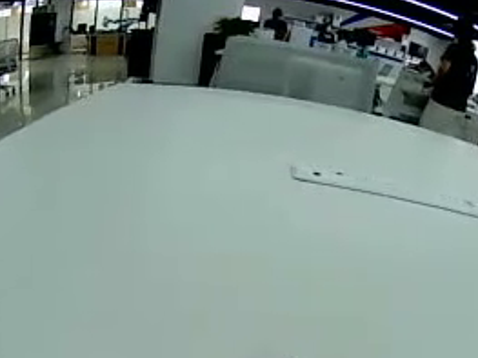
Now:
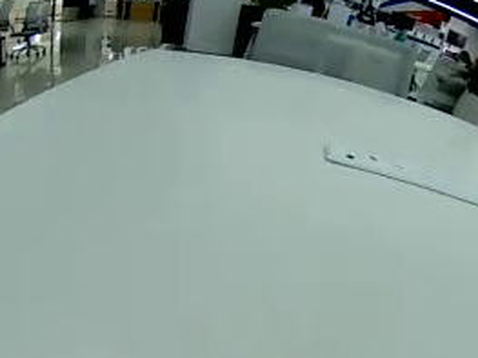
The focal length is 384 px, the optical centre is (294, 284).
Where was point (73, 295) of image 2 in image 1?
[59, 319]
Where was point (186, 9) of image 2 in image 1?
[150, 41]
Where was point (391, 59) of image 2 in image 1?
[354, 75]
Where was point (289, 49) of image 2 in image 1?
[254, 74]
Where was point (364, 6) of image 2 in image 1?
[325, 25]
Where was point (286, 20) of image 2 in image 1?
[249, 46]
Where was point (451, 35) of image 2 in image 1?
[412, 47]
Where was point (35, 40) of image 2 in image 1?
[4, 80]
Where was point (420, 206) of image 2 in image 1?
[390, 214]
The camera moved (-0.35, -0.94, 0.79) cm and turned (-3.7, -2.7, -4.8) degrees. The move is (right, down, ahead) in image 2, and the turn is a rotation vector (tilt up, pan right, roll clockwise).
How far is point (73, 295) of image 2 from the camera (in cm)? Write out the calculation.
In image 1: (59, 319)
Lens distortion: too large to triangulate
Estimated depth ≈ 19.4 cm
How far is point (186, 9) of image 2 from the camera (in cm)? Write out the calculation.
In image 1: (150, 41)
Lens distortion: too large to triangulate
Estimated depth ≈ 410.7 cm
